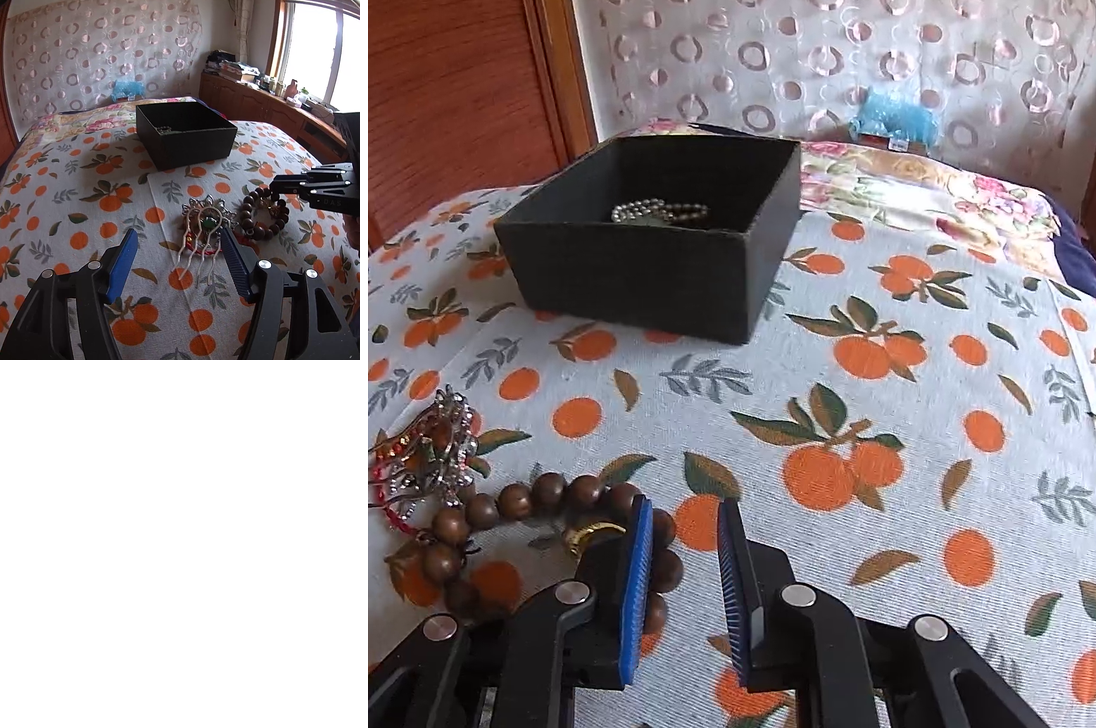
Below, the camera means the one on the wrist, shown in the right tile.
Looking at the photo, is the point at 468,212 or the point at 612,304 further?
the point at 468,212

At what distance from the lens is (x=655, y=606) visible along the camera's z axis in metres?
0.11

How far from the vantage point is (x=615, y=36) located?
64.63 inches

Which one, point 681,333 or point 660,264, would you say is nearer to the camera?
point 660,264

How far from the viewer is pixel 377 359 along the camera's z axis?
0.20 m

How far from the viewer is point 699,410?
0.17 metres

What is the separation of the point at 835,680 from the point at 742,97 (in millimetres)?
2158

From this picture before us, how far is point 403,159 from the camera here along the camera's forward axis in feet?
2.23

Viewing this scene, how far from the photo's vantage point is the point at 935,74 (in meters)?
1.41

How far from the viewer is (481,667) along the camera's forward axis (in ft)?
0.17

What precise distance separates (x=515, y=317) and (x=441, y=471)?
0.10 meters

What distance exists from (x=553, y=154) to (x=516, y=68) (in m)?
0.33

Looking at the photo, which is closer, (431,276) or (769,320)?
(769,320)

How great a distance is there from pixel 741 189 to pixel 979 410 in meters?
0.19

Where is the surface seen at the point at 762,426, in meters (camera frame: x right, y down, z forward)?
(0.012, 0.024, 0.163)

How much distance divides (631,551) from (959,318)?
0.20 m

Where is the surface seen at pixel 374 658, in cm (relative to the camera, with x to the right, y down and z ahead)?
(-12.9, 10.6, 8.9)

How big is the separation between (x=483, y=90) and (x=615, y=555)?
48.27 inches

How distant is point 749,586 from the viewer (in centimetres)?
7.9

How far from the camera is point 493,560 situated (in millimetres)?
124

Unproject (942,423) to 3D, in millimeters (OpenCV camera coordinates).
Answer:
(86, 22, 161)

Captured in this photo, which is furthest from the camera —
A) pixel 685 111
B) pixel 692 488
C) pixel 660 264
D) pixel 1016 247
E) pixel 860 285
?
pixel 685 111

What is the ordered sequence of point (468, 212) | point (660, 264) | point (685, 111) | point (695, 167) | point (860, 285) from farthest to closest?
point (685, 111)
point (468, 212)
point (695, 167)
point (860, 285)
point (660, 264)
